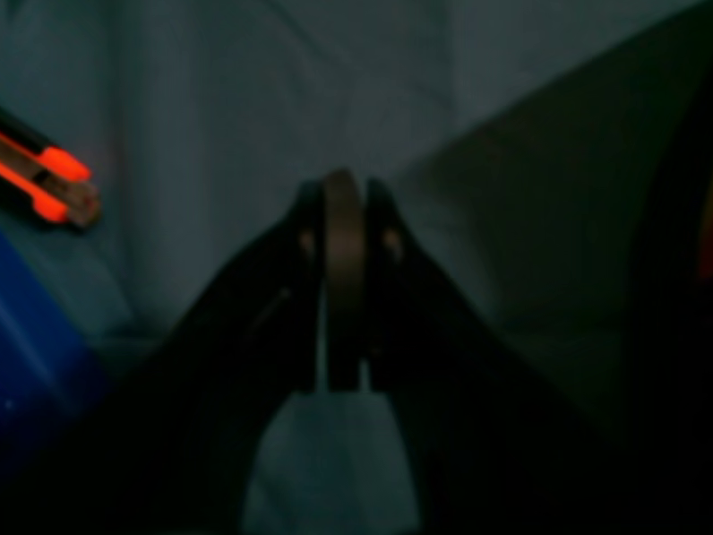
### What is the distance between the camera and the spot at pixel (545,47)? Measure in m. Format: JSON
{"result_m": 0.168}

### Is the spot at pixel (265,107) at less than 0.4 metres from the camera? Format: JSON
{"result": true}

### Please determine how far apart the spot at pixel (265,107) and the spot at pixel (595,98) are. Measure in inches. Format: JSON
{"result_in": 4.9}

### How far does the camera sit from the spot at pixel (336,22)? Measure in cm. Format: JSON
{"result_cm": 19.2}

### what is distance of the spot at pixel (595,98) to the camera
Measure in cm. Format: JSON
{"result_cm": 16.3}

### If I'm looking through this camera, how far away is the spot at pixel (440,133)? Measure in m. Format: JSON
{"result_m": 0.178}

